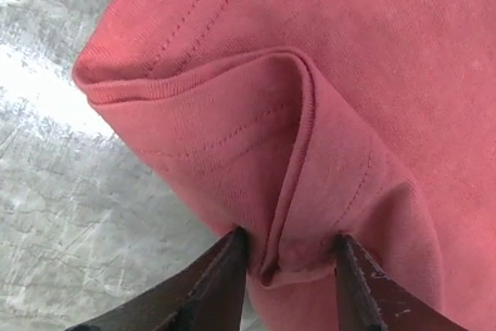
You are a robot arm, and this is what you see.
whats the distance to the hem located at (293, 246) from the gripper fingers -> 0.2 in
